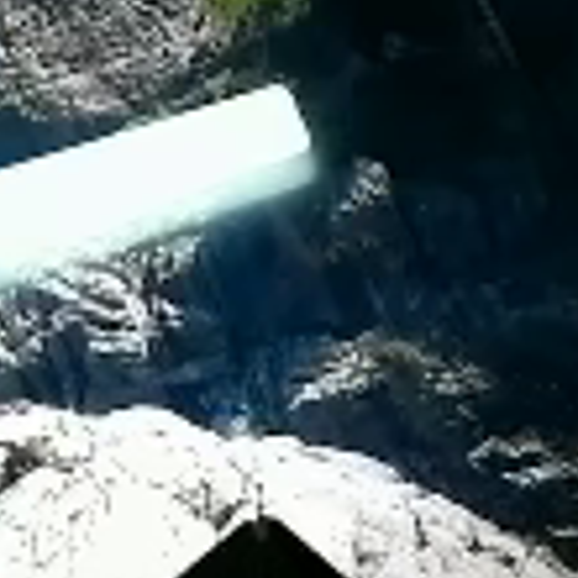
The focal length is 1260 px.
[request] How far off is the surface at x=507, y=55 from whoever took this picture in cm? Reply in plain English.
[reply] Along the camera's viewing axis, the surface at x=507, y=55 is 64.1 centimetres out.
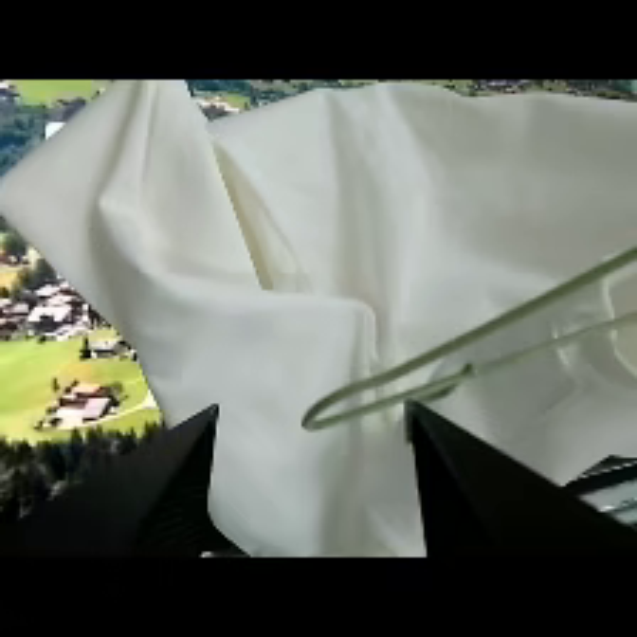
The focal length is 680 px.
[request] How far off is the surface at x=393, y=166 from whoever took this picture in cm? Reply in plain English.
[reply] Along the camera's viewing axis, the surface at x=393, y=166 is 40.5 centimetres out.
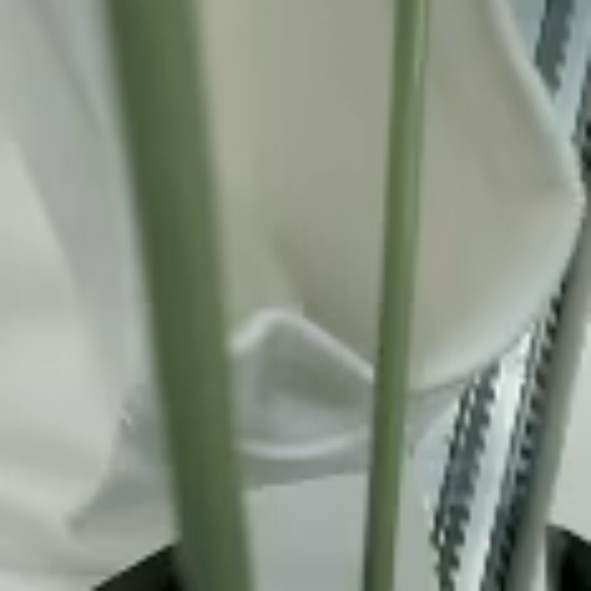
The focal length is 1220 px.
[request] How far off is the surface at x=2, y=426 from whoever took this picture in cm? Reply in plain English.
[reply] Along the camera's viewing axis, the surface at x=2, y=426 is 27.3 centimetres out.
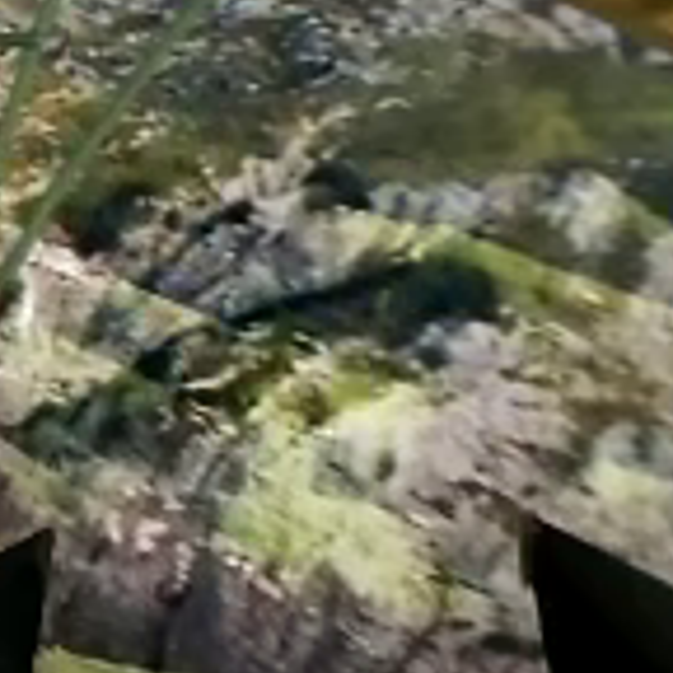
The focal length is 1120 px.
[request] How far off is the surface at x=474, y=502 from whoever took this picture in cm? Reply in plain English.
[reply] Along the camera's viewing axis, the surface at x=474, y=502 is 30.7 centimetres out.
